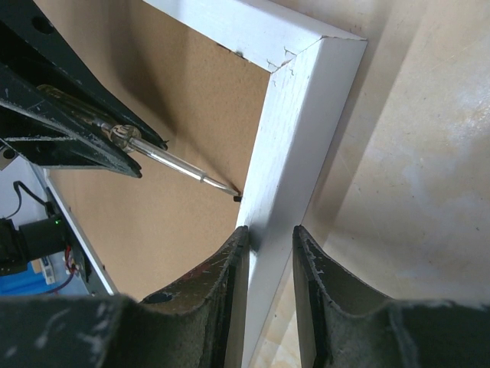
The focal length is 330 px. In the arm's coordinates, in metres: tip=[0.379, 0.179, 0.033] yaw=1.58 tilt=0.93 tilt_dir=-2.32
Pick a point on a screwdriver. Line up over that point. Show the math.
Screwdriver: at (124, 134)
Spot straight below the gripper: (272, 232)
Gap right in the image ≈ -0.076 m
Gap up in the image ≈ 0.039 m
Image right, in the arm's axes = (cos(yaw), sin(yaw)) = (cos(1.58), sin(1.58)) = (-0.009, 1.000)
Image up, in the arm's axes = (-sin(yaw), cos(yaw)) = (-1.000, -0.009)
Move = gap right · image right + gap up · image up = -0.076 · (-0.009, 1.000) + 0.039 · (-1.000, -0.009) = (-0.038, -0.076) m
New position = tip + move = (0.379, 0.179) + (-0.038, -0.076) = (0.341, 0.103) m
Length of the move = √((-0.038)² + (-0.076)²) = 0.085 m
Lined up before moving (within 0.02 m)? 0.085 ≥ 0.02, so no
